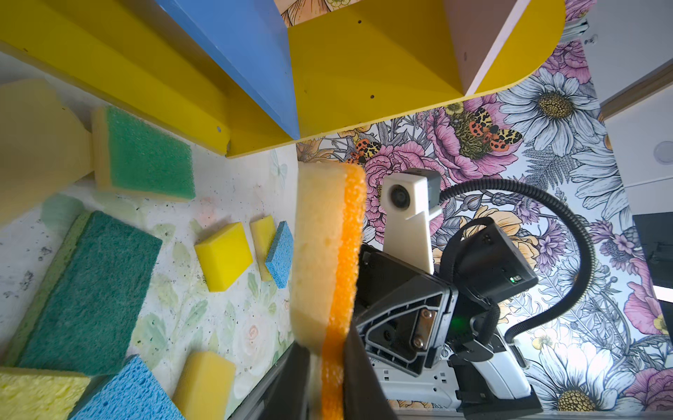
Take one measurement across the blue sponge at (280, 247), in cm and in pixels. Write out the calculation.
Actual size ≈ 12.4 cm
Opposite edges: (274, 280), (286, 223)
Apparent size = √((286 - 274)² + (280 - 223)²) = 58 px
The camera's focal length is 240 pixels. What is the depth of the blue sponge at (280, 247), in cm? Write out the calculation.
Depth = focal length · actual size / apparent size = 240 · 12.4 / 58 = 51.3 cm
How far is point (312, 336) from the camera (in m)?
0.071
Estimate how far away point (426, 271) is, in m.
0.206
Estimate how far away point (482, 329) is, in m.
0.270
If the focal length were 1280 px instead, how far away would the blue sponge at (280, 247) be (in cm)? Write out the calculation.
Depth = focal length · actual size / apparent size = 1280 · 12.4 / 58 = 273.7 cm
